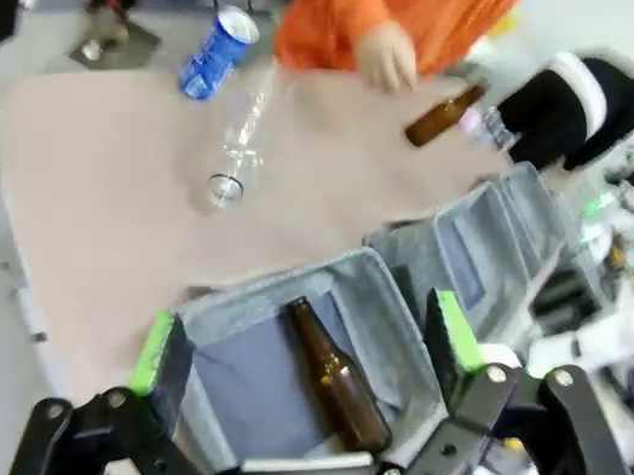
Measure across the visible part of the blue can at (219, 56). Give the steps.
Real span ≈ 5.0 cm
Edges: (202, 43), (234, 68)
Apparent span = √((234 − 202)² + (68 − 43)²) = 41 px
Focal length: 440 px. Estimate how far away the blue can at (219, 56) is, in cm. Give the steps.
Depth = focal length × real span ÷ apparent span = 440 × 5.0 ÷ 41 = 53.7 cm
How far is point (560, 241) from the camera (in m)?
0.928
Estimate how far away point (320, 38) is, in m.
0.870
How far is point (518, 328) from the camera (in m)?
1.020
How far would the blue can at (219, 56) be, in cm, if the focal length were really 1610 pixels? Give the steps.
Depth = focal length × real span ÷ apparent span = 1610 × 5.0 ÷ 41 = 196.3 cm
